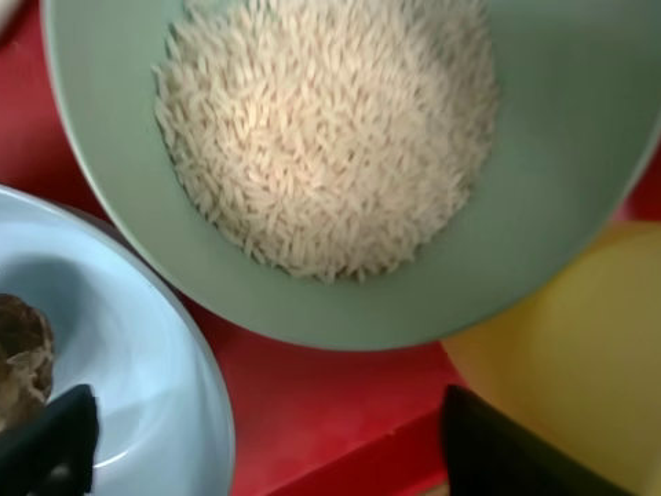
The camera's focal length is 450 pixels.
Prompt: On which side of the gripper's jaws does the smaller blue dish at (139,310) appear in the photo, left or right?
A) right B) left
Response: B)

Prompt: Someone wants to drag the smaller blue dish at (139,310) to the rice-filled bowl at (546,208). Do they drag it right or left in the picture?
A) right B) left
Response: A)

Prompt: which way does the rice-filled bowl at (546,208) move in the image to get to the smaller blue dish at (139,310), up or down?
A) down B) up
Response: A)

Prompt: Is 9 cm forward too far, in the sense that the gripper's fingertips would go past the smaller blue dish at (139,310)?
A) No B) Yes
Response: B)

